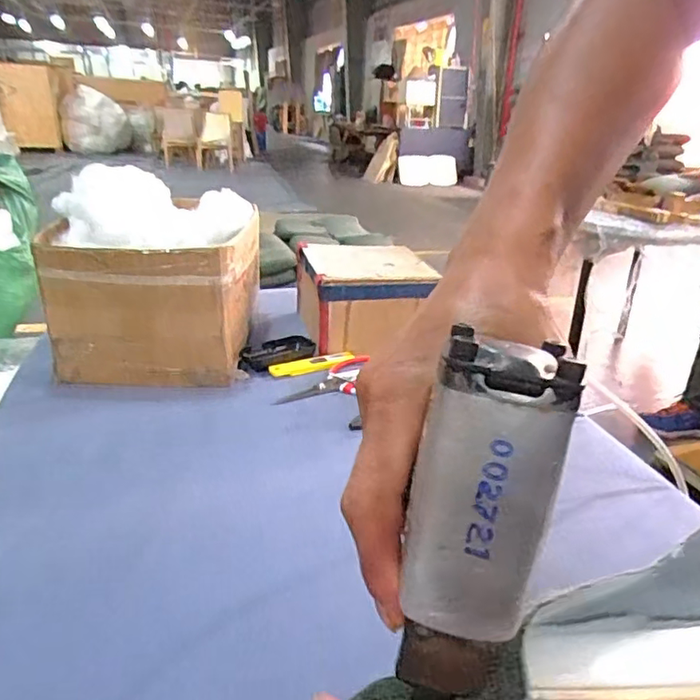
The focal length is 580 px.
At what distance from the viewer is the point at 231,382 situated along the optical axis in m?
0.815

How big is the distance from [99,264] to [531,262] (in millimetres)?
632

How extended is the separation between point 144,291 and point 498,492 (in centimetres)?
67.2

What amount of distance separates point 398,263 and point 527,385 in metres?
0.851

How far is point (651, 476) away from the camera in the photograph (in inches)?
25.83

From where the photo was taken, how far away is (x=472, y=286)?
0.764 feet

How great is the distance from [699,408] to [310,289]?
1834 millimetres

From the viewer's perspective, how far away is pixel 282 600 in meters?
0.476

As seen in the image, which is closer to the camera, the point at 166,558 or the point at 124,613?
the point at 124,613

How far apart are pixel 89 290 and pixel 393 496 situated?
2.173ft

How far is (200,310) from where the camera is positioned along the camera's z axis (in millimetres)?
769

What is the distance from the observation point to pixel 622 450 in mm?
684

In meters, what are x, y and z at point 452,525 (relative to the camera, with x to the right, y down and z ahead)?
(0.031, 0.052, 0.170)

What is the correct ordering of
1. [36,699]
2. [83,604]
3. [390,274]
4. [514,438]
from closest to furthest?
[514,438]
[36,699]
[83,604]
[390,274]

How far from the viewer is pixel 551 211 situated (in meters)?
0.249

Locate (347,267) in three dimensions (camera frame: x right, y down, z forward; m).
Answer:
(-0.003, -0.135, 0.951)

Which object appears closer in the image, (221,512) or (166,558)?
(166,558)

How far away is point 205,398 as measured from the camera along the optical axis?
2.607ft

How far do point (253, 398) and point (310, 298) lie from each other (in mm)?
329

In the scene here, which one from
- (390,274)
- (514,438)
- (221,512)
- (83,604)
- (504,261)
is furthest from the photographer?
(390,274)

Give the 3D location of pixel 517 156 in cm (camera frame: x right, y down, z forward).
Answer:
(7.9, -9.1, 26.9)

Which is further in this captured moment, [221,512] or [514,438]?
[221,512]

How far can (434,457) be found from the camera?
0.173 metres
